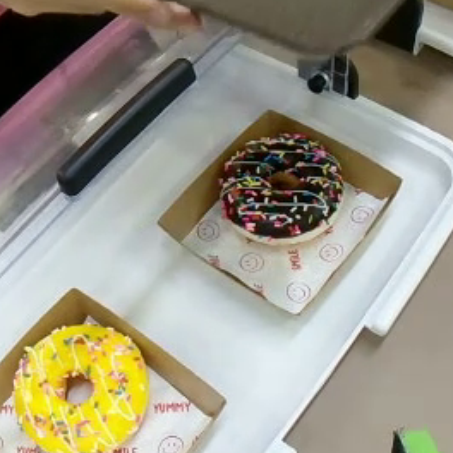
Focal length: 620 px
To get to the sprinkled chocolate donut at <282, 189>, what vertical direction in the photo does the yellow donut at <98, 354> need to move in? up
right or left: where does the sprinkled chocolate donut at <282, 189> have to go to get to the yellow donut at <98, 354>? left
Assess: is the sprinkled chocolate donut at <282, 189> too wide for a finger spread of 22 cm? no
